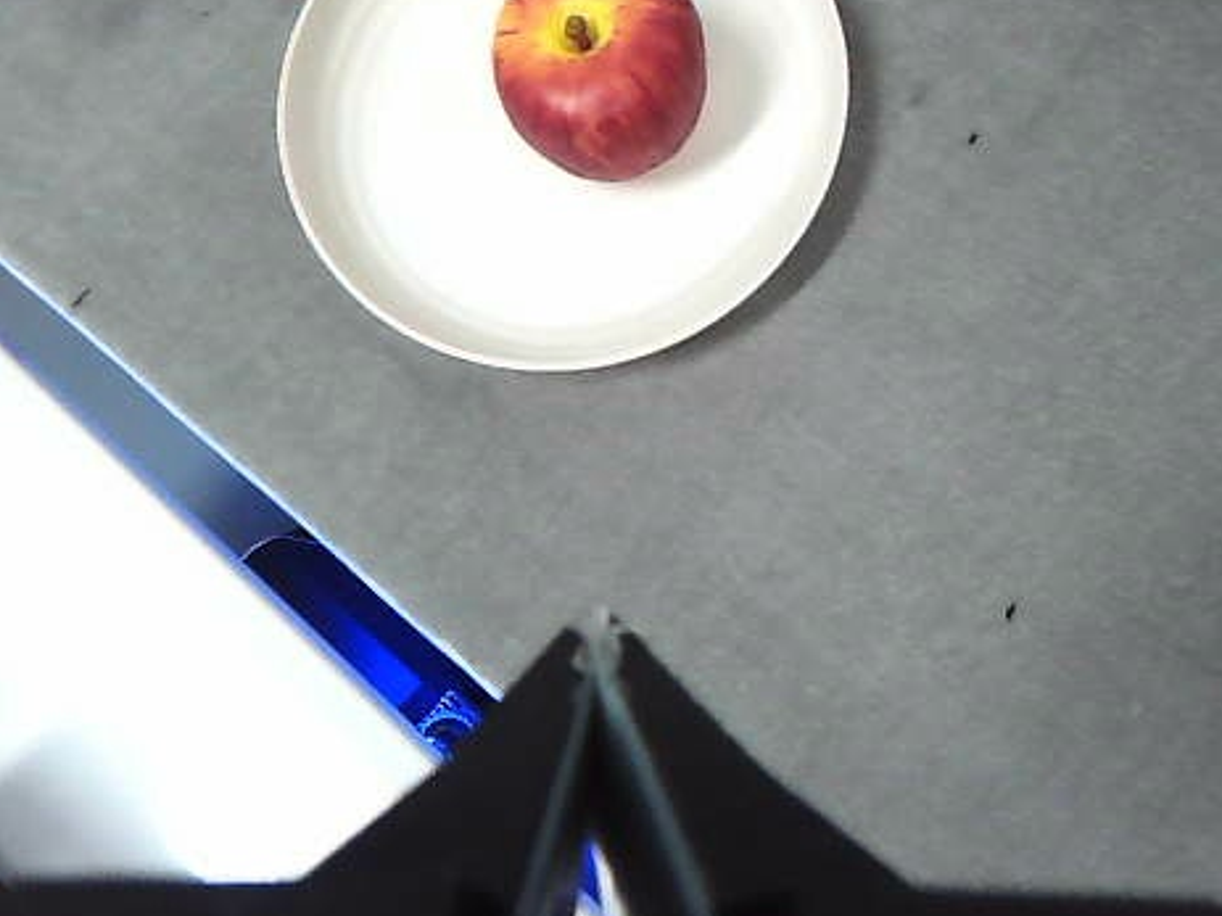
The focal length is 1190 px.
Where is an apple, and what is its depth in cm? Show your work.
Pixel: (597, 30)
Edge pixels: (494, 59), (703, 59)
Apparent span = 703 − 494 = 209 px
Actual span ≈ 6.7 cm
Depth = focal length × actual span / apparent span = 1190 × 6.7 / 209 = 38.1 cm
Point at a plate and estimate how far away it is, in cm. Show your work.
Pixel: (497, 257)
Edge pixels: (278, 104), (845, 104)
Apparent span = 845 − 278 = 567 px
Actual span ≈ 20.3 cm
Depth = focal length × actual span / apparent span = 1190 × 20.3 / 567 = 42.6 cm
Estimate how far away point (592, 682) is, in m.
0.113
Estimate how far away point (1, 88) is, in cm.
46.5
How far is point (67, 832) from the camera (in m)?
0.395
